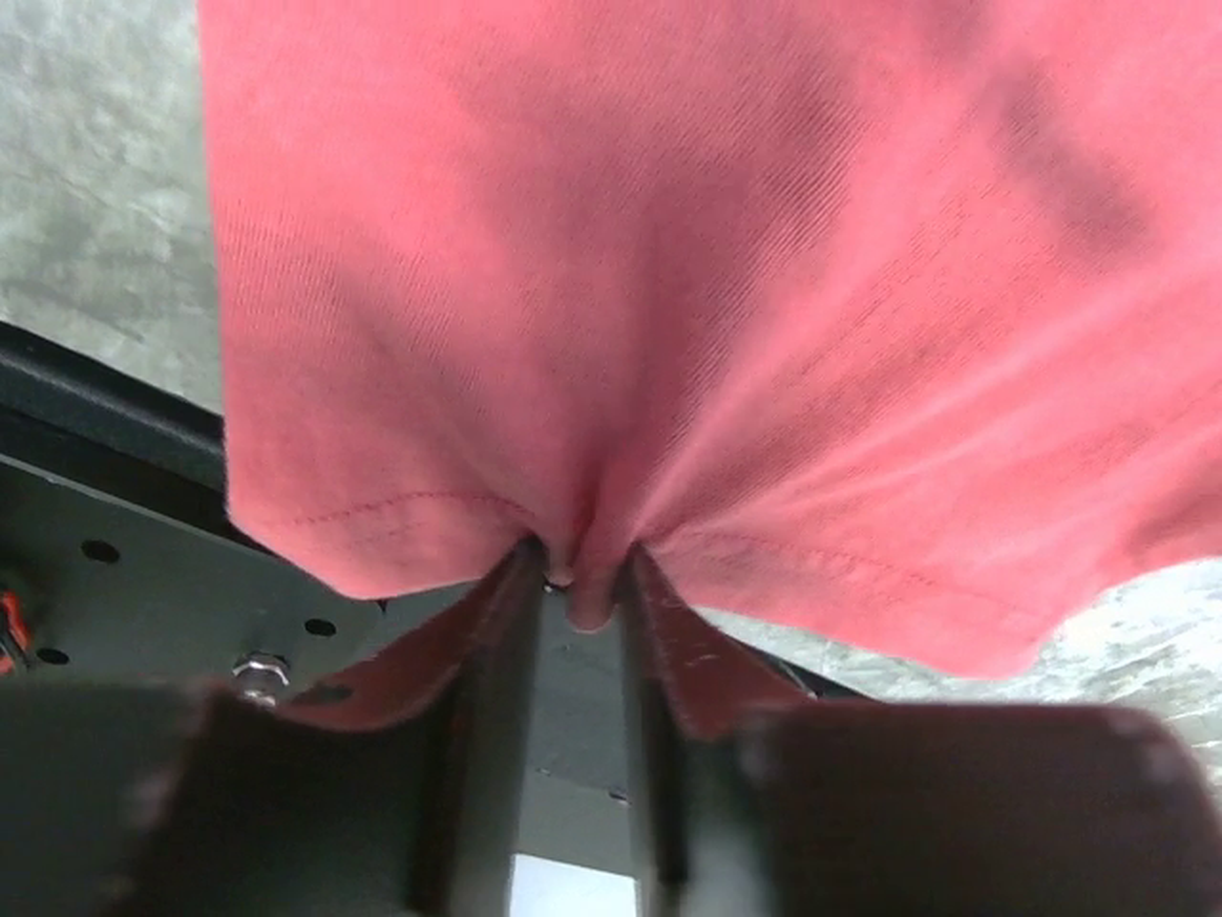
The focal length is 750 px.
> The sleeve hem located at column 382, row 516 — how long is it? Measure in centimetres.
4 cm
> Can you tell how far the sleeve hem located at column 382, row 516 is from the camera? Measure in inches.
5 in
